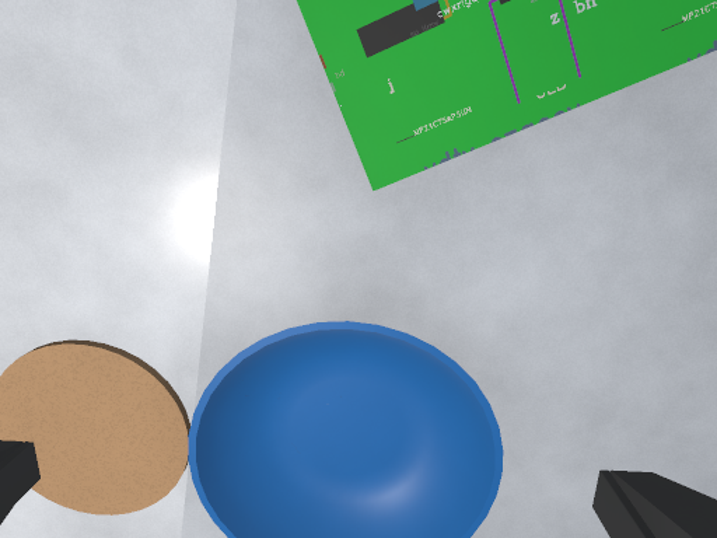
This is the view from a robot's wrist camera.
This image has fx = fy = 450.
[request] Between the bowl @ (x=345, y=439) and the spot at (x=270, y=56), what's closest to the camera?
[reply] the spot at (x=270, y=56)
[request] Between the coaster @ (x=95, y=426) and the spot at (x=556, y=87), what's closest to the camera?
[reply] the spot at (x=556, y=87)
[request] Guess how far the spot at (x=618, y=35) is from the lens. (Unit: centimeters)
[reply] 14.4 cm
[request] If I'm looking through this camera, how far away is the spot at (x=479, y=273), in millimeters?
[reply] 183 mm
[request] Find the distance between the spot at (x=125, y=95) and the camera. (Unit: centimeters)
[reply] 16.8 cm
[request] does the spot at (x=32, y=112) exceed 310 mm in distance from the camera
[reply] no
